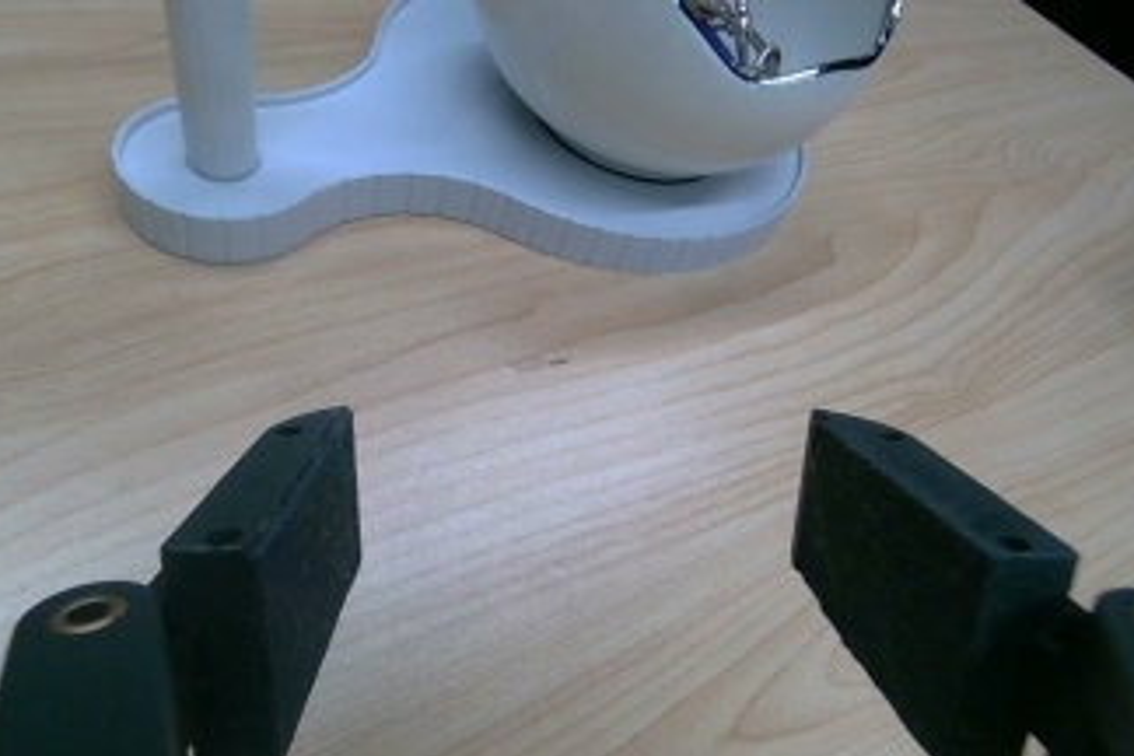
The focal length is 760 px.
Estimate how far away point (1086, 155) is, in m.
0.382
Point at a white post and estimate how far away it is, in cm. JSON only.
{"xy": [211, 36], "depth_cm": 18.3}
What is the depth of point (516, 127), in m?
0.260
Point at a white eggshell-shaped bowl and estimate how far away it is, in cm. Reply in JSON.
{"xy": [614, 68], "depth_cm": 20.3}
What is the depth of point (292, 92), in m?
0.241
